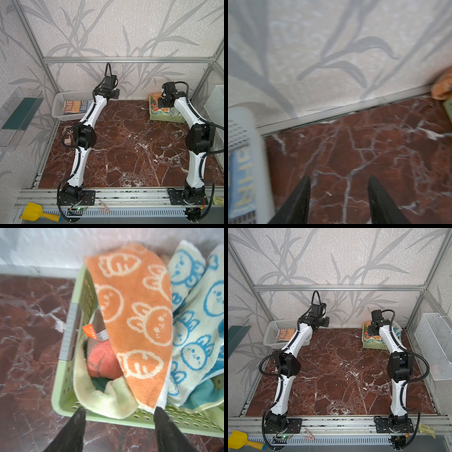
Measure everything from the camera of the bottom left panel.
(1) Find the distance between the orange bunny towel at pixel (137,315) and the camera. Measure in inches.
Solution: 6.7
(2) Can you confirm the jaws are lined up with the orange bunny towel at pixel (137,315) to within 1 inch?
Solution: No
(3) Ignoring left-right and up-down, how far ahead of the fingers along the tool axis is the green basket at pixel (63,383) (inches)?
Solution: 2.7
